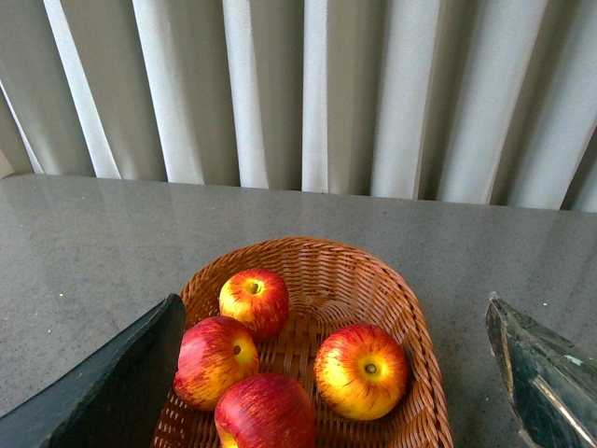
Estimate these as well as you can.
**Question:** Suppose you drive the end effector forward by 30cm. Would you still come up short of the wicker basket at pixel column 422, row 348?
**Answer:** no

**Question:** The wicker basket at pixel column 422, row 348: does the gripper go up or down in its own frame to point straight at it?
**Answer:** It's down in the gripper's frame.

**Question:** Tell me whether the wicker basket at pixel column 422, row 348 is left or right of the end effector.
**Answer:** From what I can see, right.

